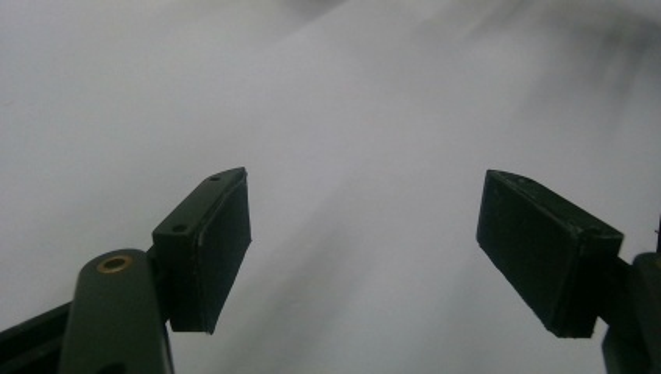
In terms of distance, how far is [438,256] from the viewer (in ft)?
0.562

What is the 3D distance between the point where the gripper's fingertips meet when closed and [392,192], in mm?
80

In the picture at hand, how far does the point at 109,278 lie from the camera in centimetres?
6.4

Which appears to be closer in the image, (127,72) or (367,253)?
(367,253)

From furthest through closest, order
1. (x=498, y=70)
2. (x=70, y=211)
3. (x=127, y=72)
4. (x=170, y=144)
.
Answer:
(x=498, y=70) > (x=127, y=72) > (x=170, y=144) > (x=70, y=211)

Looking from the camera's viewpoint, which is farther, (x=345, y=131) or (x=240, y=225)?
(x=345, y=131)

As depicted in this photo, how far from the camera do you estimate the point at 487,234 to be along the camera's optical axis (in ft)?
0.329

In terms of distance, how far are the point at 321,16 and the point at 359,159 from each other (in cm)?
13.8

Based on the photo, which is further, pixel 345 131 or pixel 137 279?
pixel 345 131

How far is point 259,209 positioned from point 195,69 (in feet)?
0.356

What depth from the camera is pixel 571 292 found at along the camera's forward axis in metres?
0.071

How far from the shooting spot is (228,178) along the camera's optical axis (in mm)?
93

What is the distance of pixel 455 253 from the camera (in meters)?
0.174

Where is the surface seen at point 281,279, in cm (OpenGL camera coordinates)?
(-2.2, -4.2, -15.2)

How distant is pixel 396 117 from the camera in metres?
0.218

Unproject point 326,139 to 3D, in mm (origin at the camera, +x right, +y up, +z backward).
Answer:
(-2, 28, -200)

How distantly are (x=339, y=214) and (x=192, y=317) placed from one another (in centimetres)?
11.0

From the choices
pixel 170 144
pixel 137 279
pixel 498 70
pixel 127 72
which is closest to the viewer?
pixel 137 279

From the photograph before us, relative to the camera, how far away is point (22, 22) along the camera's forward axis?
8.31 inches

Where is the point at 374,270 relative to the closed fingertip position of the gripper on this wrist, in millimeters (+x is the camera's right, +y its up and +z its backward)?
(11, -38, -50)

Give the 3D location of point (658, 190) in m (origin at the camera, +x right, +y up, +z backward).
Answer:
(0.214, -0.002, -0.219)

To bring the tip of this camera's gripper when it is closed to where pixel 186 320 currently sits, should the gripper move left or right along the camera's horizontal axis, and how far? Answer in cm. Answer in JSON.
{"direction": "left", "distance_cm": 4.0}

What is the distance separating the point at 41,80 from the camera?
19.0cm

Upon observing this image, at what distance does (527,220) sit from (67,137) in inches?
8.17

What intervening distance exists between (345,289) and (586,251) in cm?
10.4

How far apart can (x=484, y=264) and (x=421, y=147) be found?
0.077 m

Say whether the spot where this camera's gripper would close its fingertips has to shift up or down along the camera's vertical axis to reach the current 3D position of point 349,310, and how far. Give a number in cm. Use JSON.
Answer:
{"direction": "down", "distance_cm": 5.3}
